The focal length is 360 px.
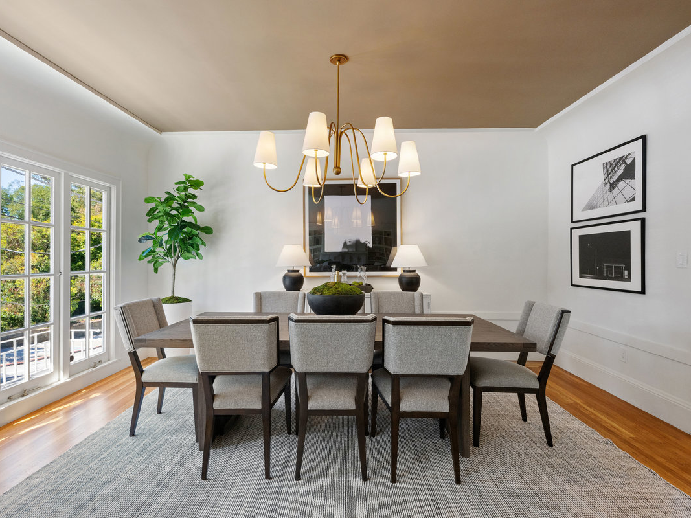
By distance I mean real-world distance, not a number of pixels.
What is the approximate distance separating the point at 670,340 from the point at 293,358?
108 inches

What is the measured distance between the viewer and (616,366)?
3.19 m

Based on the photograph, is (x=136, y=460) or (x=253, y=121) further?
(x=253, y=121)

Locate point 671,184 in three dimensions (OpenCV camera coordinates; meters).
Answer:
(2.37, -0.54, 2.71)

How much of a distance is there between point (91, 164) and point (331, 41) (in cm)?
263

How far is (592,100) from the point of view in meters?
3.34

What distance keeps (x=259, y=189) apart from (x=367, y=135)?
55.6 inches

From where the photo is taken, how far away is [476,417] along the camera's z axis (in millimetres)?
2304

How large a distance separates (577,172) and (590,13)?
6.25 feet

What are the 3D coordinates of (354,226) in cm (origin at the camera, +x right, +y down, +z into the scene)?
(10, -38, 421)

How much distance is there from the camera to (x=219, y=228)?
4.27 m

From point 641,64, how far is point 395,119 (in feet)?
6.47

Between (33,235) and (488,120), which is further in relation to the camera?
(488,120)

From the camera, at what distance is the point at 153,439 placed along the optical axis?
2323 mm

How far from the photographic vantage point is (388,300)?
3.18m

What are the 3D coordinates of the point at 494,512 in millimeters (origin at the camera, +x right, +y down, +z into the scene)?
(691, 1182, 1702)

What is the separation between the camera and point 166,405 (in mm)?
2879

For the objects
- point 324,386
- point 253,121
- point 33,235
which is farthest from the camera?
point 253,121

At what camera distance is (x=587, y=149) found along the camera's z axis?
3.61m

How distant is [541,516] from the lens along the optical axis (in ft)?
5.53

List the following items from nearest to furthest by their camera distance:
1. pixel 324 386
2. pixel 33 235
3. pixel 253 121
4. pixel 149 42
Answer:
pixel 324 386 < pixel 149 42 < pixel 33 235 < pixel 253 121

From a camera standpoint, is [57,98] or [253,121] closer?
[57,98]

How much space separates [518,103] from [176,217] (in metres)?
3.62
